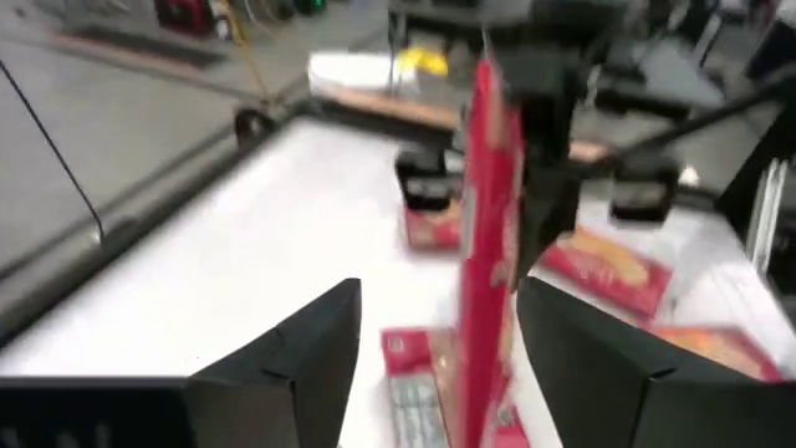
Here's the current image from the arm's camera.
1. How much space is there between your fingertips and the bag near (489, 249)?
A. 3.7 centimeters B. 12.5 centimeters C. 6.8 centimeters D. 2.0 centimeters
C
